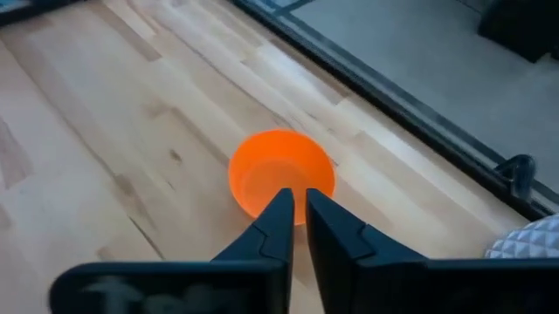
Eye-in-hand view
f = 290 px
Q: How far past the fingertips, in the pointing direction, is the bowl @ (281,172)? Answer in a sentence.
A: Counting only the direction the gripper points, the bowl @ (281,172) is ahead of the jaw tips by 0.237 meters.
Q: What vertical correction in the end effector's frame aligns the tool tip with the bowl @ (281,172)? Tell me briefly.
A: The gripper should go 0.093 meters down.
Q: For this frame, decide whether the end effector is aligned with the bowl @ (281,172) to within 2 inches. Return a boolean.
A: False
